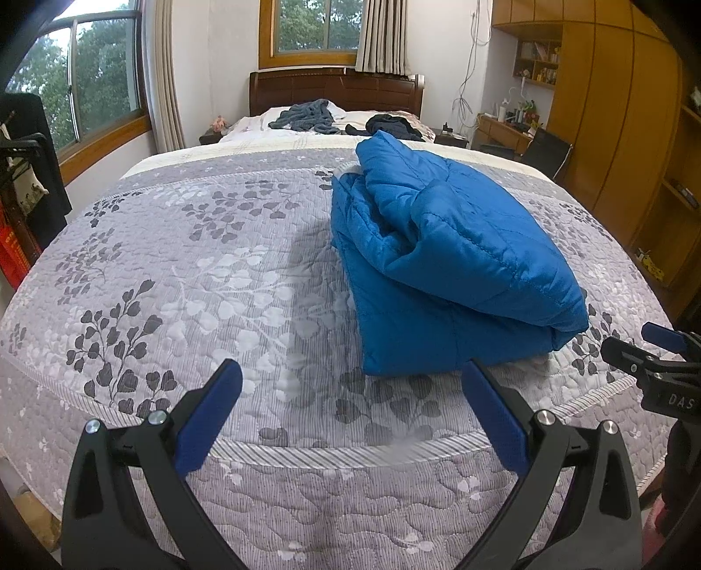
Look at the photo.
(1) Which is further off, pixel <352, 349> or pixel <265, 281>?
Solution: pixel <265, 281>
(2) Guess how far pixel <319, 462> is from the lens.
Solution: approx. 165 mm
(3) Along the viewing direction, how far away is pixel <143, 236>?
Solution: approx. 334 mm
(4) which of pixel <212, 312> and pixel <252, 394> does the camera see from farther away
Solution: pixel <212, 312>
